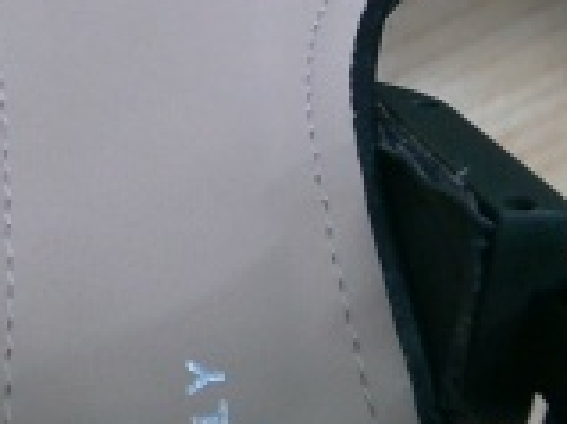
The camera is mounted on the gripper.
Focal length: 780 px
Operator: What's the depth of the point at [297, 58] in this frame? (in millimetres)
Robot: Looks like 91 mm.
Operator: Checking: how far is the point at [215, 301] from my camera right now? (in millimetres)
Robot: The point at [215, 301] sits about 81 mm away.
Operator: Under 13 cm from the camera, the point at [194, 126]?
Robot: yes
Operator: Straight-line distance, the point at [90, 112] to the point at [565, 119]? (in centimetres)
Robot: Roughly 15.5 cm.
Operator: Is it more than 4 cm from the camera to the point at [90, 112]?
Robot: yes
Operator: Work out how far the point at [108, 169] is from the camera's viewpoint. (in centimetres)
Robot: Roughly 8.3 cm from the viewpoint.
